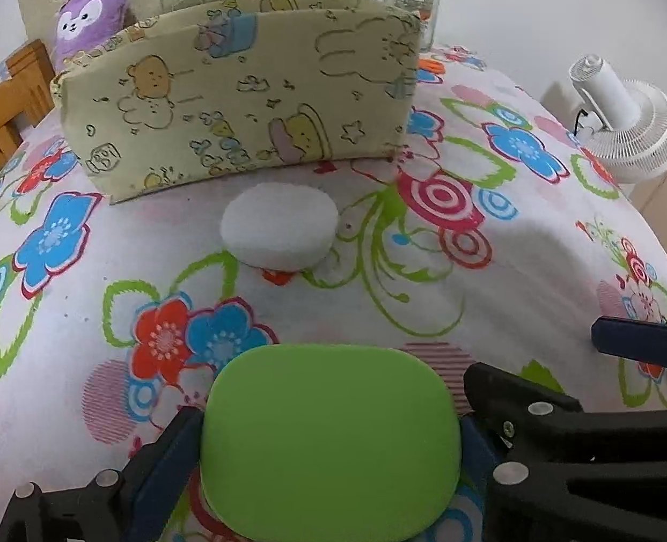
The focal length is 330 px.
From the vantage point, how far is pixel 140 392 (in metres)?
0.11

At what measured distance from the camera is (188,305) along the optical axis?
13.9 centimetres

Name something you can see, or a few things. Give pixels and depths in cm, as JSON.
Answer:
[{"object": "green lid", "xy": [330, 444], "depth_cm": 9.6}, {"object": "flowered tablecloth", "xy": [514, 277], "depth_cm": 15.3}, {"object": "white round case", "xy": [280, 229], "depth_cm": 14.4}, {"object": "fabric box", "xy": [240, 122], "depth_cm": 15.9}]

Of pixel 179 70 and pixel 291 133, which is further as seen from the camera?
pixel 291 133

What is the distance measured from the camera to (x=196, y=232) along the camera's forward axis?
165mm

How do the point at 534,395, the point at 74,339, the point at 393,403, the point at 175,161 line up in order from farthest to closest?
the point at 175,161 > the point at 74,339 > the point at 393,403 > the point at 534,395

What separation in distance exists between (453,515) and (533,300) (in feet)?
0.36

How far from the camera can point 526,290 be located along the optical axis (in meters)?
0.15

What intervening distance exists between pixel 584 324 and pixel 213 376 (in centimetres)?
18.5

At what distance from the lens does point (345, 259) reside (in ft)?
0.51

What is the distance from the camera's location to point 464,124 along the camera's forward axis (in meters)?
0.25

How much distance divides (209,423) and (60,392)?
0.294 ft

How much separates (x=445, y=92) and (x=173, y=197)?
275 millimetres

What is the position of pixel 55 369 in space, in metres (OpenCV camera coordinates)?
(-0.141, 0.043, 0.116)

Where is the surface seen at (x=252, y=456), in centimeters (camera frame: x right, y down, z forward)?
(-2.7, 6.0, 9.2)

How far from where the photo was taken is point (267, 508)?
0.08 meters

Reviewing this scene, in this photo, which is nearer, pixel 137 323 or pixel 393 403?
pixel 393 403

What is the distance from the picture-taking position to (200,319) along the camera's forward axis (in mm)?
135
